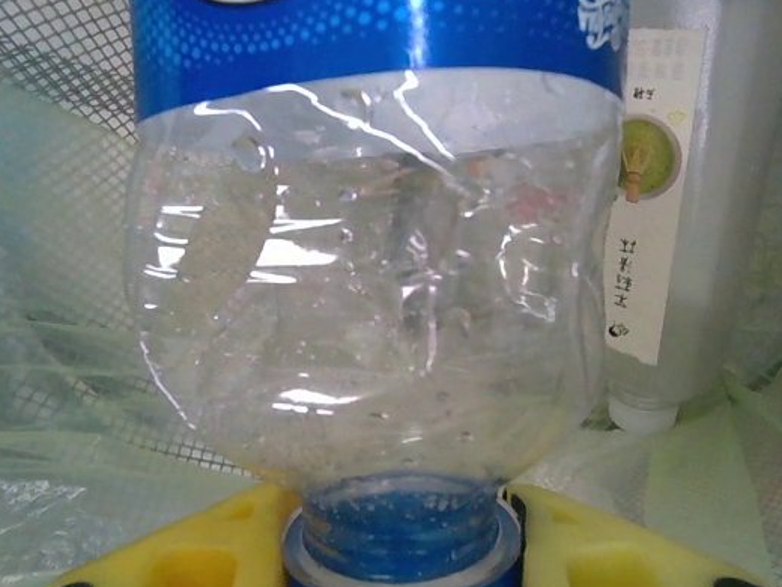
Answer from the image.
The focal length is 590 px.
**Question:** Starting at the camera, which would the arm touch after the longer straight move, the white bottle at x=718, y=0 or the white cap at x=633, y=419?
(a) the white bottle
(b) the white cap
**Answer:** (b)

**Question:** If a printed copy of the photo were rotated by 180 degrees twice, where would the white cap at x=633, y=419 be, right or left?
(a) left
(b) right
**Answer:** (b)

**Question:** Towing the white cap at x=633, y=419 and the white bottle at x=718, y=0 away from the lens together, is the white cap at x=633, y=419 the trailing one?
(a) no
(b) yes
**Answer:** (a)

